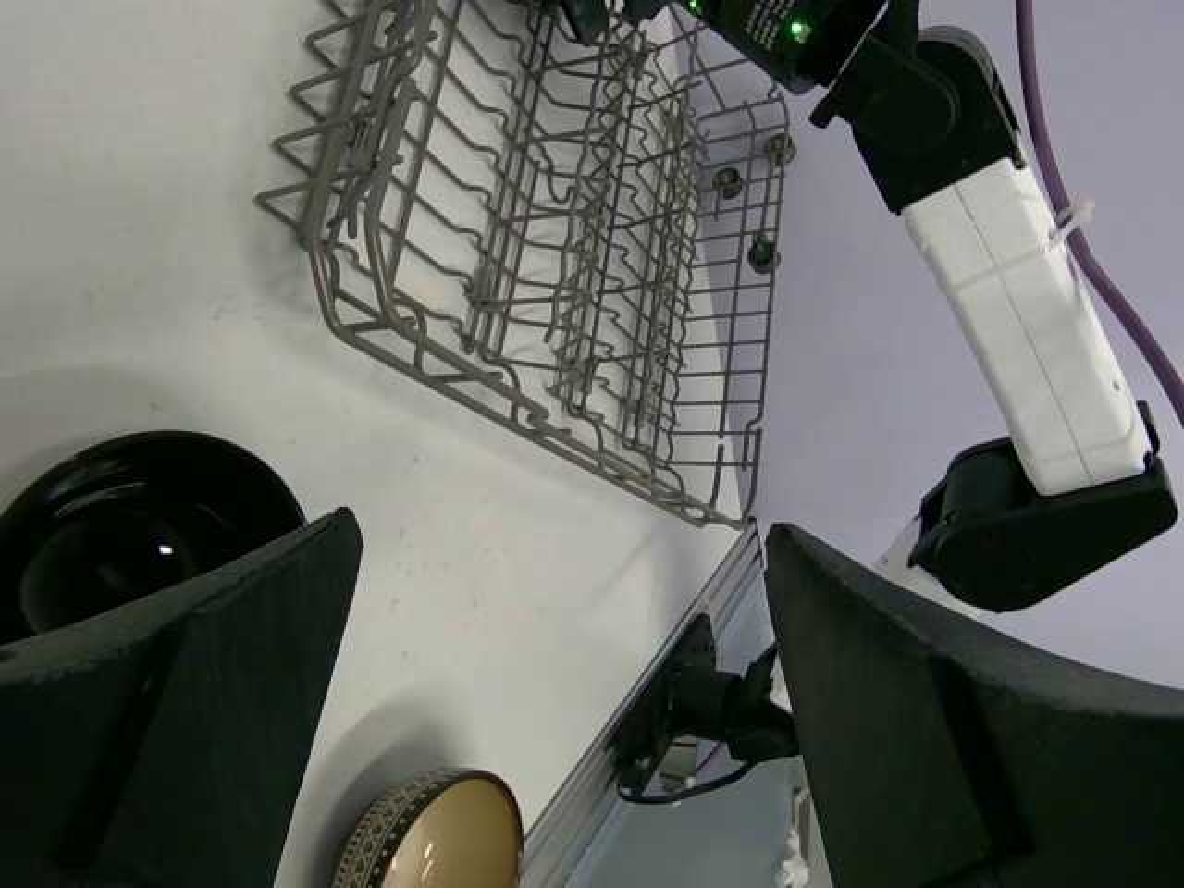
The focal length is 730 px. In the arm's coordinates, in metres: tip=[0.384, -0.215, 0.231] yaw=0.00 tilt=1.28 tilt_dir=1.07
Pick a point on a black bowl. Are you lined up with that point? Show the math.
Black bowl: at (150, 509)
Where the gripper would land if it went straight down: (98, 527)
Gap right in the picture ~ 0.016 m
Gap up in the picture ~ 0.006 m
Picture right, in the arm's axes = (cos(yaw), sin(yaw)) = (cos(0.00), sin(0.00)) = (1.000, 0.000)
Picture up, in the arm's axes = (-sin(yaw), cos(yaw)) = (0.000, 1.000)
Move = gap right * picture right + gap up * picture up = 0.016 * (1.000, 0.000) + 0.006 * (0.000, 1.000) = (0.016, 0.006) m
Goal = tip + move = (0.384, -0.215) + (0.016, 0.006) = (0.400, -0.209) m
Distance to move = sqrt(0.016**2 + 0.006**2) = 0.017 m
Lined up (within 0.02 m)? 0.017 < 0.02, so yes
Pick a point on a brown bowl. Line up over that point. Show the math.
Brown bowl: at (441, 831)
Where the gripper would land if it went straight down: (98, 527)
Gap right in the picture ~ 0.189 m
Gap up in the picture ~ -0.164 m
Picture right, in the arm's axes = (cos(yaw), sin(yaw)) = (cos(0.00), sin(0.00)) = (1.000, 0.000)
Picture up, in the arm's axes = (-sin(yaw), cos(yaw)) = (0.000, 1.000)
Move = gap right * picture right + gap up * picture up = 0.189 * (1.000, 0.000) + (-0.164) * (0.000, 1.000) = (0.189, -0.164) m
Goal = tip + move = (0.384, -0.215) + (0.189, -0.164) = (0.573, -0.379) m
Distance to move = sqrt(0.189**2 + (-0.164)**2) = 0.250 m
Already lined up (within 0.02 m)? 0.250 >= 0.02, so no
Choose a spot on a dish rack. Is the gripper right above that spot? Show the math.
Dish rack: at (531, 213)
Where the gripper would land if it went straight down: (98, 527)
Gap right in the picture ~ 0.263 m
Gap up in the picture ~ 0.222 m
Picture right, in the arm's axes = (cos(yaw), sin(yaw)) = (cos(0.00), sin(0.00)) = (1.000, 0.000)
Picture up, in the arm's axes = (-sin(yaw), cos(yaw)) = (0.000, 1.000)
Move = gap right * picture right + gap up * picture up = 0.263 * (1.000, 0.000) + 0.222 * (0.000, 1.000) = (0.263, 0.222) m
Goal = tip + move = (0.384, -0.215) + (0.263, 0.222) = (0.647, 0.007) m
Distance to move = sqrt(0.263**2 + 0.222**2) = 0.344 m
Lined up (within 0.02 m)? 0.344 >= 0.02, so no
